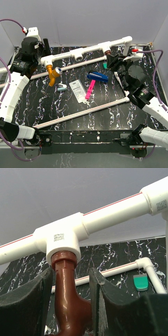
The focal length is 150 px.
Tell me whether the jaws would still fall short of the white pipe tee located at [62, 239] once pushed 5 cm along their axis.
Nope.
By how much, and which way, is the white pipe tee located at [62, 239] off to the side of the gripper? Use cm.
Left: 0.8 cm.
